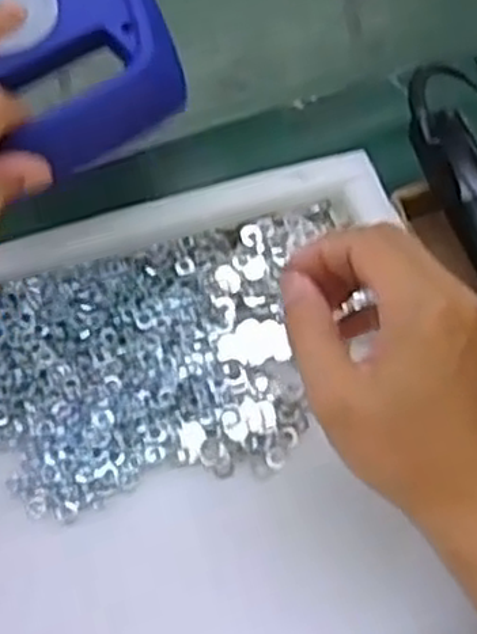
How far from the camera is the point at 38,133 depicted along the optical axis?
48.0 cm

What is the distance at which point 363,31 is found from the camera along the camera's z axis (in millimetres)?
689

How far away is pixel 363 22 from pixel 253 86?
10.5cm

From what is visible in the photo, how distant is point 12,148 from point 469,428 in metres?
0.263

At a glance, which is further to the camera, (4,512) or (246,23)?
(246,23)

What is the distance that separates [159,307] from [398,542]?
183 mm

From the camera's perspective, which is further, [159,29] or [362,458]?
[159,29]

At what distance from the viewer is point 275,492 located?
50.0 centimetres

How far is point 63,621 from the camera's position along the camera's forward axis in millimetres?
480

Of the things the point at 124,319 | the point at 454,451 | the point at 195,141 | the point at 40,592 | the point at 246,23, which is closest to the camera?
the point at 454,451

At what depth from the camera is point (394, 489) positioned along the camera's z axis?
416mm

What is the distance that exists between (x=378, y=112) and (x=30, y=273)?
263mm

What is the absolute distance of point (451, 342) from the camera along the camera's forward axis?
410mm

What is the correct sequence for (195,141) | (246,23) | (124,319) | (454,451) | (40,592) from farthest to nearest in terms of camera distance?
(246,23) → (195,141) → (124,319) → (40,592) → (454,451)

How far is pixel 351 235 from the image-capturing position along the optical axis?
437 millimetres

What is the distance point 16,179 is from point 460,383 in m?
0.240

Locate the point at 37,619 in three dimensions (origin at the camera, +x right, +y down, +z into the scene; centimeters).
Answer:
(-9.8, 14.6, 47.8)

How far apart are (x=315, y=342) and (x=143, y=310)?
144 millimetres

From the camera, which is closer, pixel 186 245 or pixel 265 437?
pixel 265 437

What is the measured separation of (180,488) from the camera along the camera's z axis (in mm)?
502

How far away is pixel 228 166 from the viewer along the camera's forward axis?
2.083 ft

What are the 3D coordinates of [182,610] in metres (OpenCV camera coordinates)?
(-0.027, 0.144, 0.484)

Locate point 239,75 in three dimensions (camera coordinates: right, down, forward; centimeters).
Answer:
(0.1, -18.3, 68.0)
